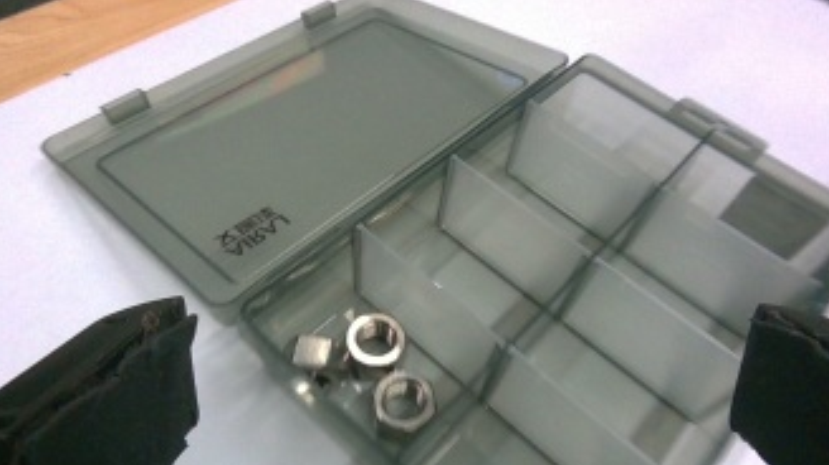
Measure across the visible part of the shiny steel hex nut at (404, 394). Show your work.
True size ≈ 2.1 cm
Edge pixels: (404, 372), (404, 435)
Size in the image = 435 - 372 = 63 px
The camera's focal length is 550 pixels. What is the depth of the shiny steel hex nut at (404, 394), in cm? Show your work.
Distance = focal length · true size / size in the image = 550 · 2.1 / 63 = 18.3 cm
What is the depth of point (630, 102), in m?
0.25
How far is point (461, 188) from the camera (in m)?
0.21
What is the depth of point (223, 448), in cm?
18.1
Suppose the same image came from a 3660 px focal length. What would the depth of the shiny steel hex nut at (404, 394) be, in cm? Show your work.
Distance = focal length · true size / size in the image = 3660 · 2.1 / 63 = 122.0 cm
